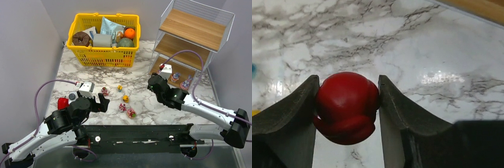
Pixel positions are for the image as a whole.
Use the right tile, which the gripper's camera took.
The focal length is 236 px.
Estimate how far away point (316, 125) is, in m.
0.118
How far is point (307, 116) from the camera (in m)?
0.103
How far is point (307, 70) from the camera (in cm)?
33.2
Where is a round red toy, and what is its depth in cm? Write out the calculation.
Location: (346, 108)
Edges: (343, 144), (350, 72)
Size in pixels = √((350 - 343)² + (144 - 72)²) = 72 px
Real size ≈ 3.7 cm
Depth = focal length · real size / size in pixels = 236 · 3.7 / 72 = 12.1 cm
